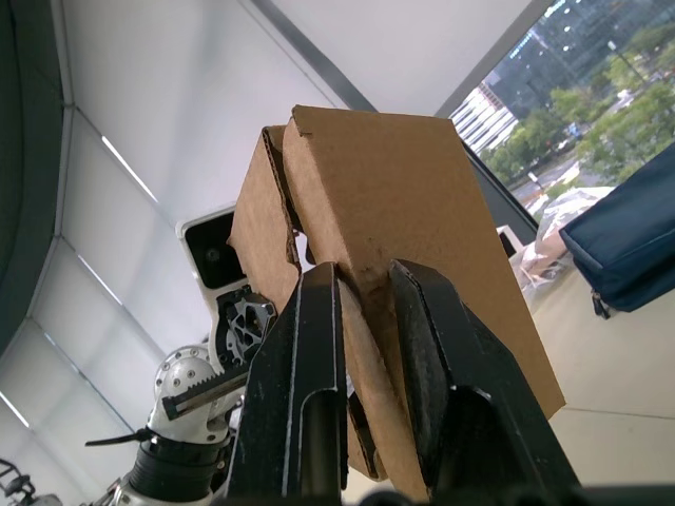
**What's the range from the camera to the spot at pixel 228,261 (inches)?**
9.0 in

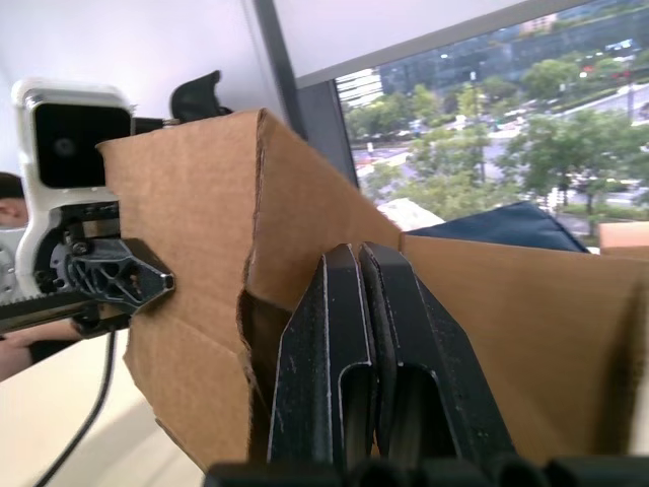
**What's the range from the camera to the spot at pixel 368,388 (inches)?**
2.4 in

